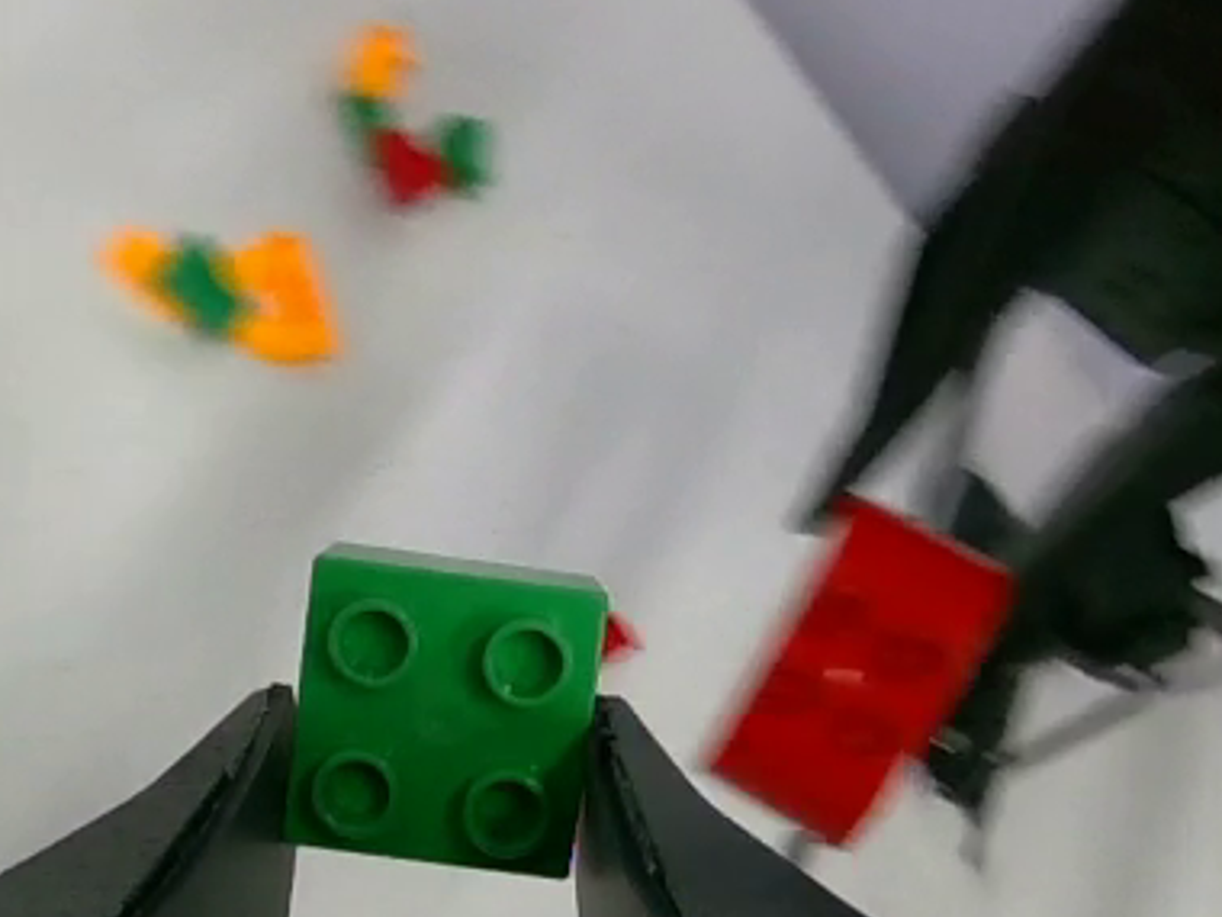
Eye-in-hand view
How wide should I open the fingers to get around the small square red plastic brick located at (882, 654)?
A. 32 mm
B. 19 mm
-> A
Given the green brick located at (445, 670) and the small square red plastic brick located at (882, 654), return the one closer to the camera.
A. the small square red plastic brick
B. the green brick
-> B
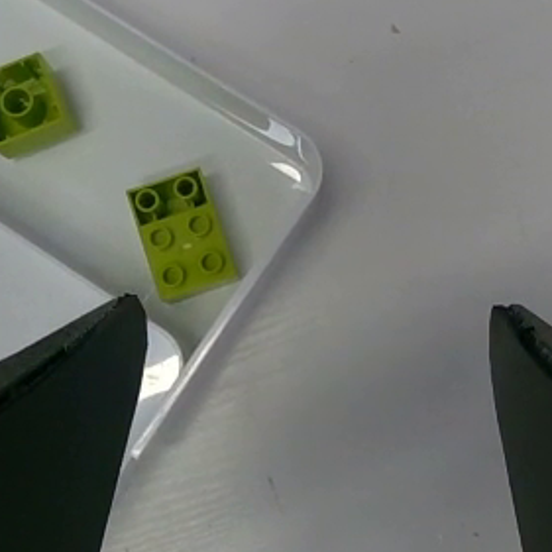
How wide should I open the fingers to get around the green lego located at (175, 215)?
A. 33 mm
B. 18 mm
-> A
